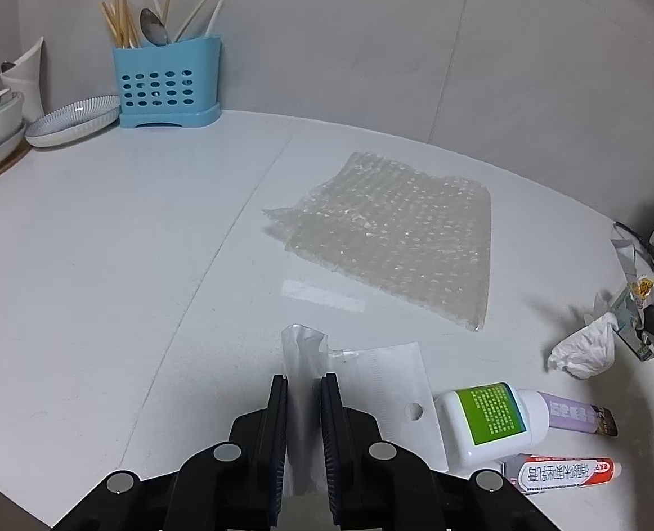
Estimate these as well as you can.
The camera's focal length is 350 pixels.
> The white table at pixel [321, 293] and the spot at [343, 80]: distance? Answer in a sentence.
The real-world distance between the white table at pixel [321, 293] and the spot at [343, 80] is approximately 35.9 cm.
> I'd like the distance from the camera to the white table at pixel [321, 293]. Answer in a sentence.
Measured from the camera, the white table at pixel [321, 293] is 23.8 cm away.
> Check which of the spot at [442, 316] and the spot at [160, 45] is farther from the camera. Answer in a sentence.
Between the spot at [442, 316] and the spot at [160, 45], the object deeper in the scene is the spot at [160, 45].
